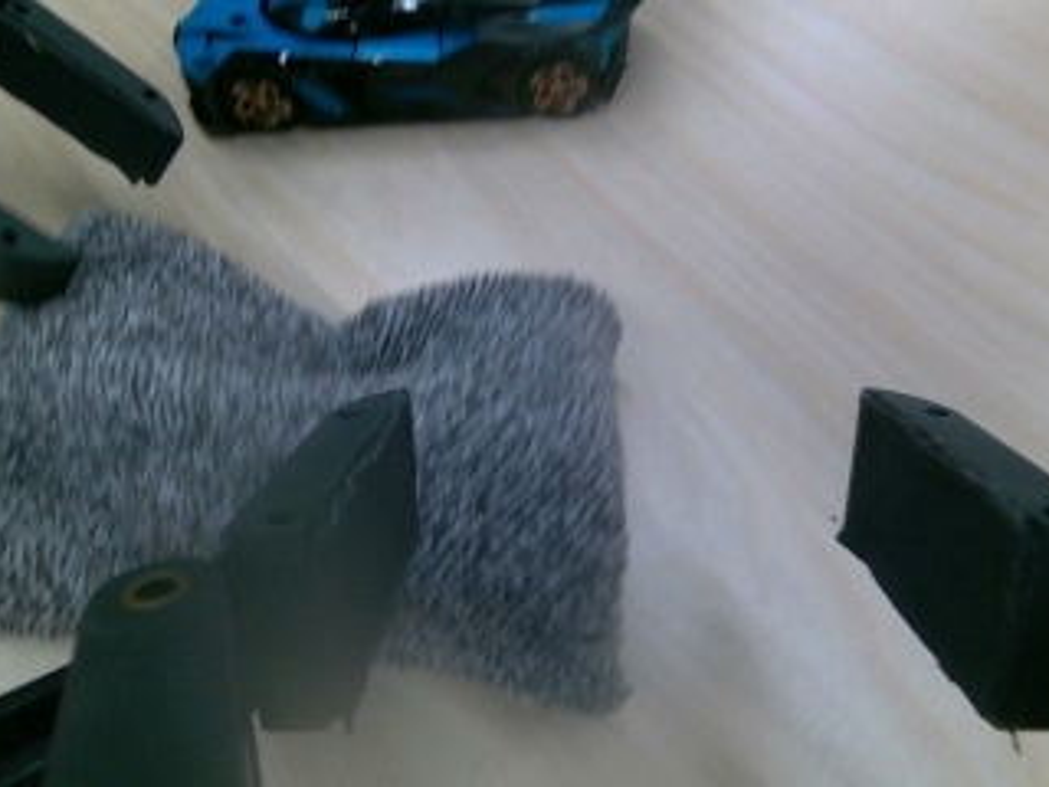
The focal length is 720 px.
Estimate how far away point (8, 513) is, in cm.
15.1
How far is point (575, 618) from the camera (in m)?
0.14
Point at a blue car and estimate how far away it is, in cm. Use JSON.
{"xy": [290, 60], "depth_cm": 20.4}
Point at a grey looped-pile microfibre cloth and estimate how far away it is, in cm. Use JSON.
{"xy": [90, 447], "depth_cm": 15.1}
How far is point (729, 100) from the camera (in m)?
0.22
